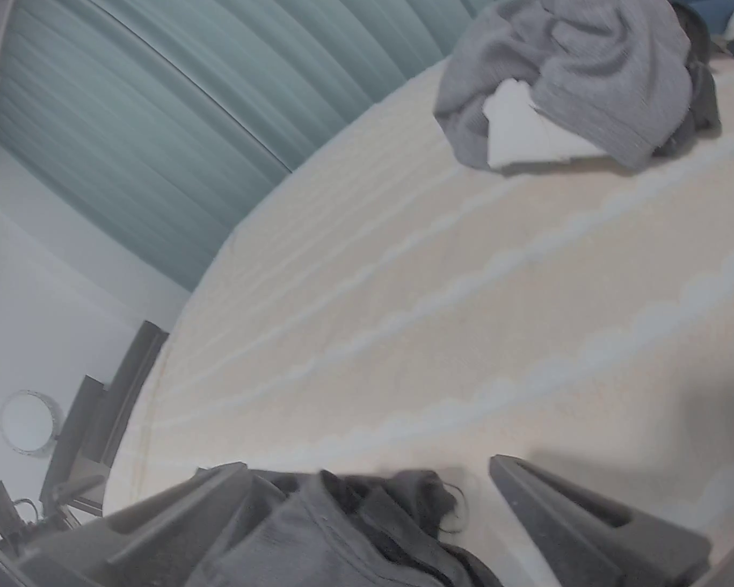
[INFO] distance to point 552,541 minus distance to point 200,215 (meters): -1.720
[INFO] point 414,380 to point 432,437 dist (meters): 0.037
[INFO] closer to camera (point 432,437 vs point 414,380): point 432,437
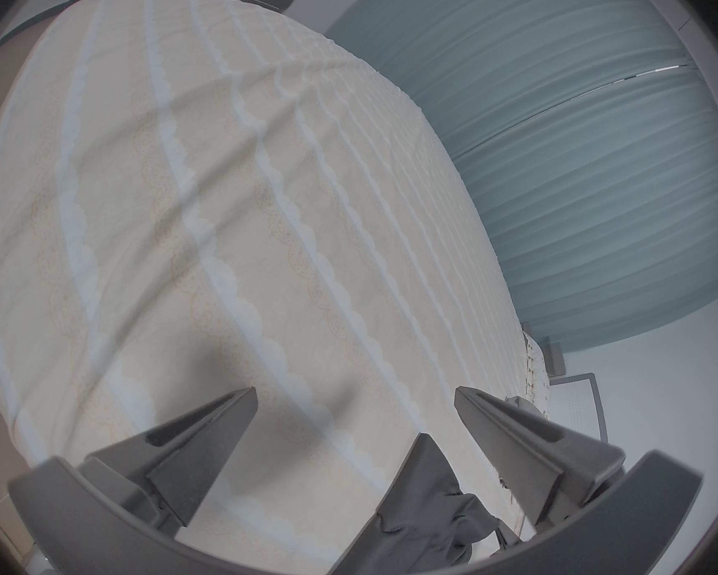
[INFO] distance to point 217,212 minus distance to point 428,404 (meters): -0.109
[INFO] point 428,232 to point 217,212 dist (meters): 0.334
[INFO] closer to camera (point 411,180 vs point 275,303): point 275,303
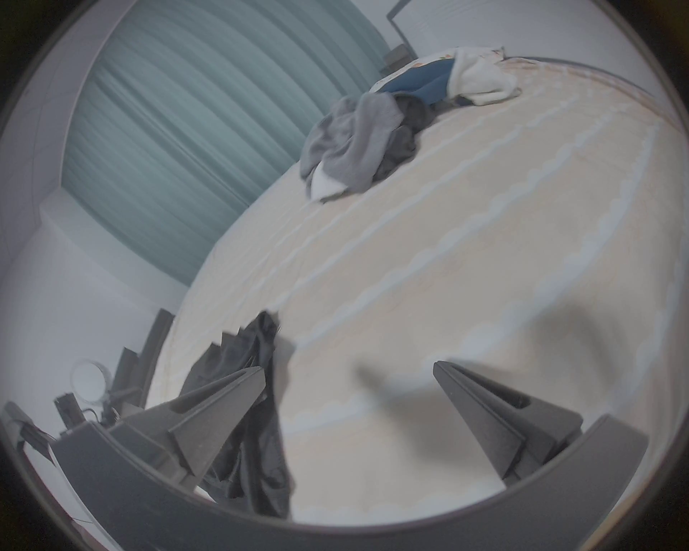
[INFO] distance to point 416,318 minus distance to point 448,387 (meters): 0.051
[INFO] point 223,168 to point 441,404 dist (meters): 1.857
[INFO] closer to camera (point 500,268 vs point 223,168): point 500,268
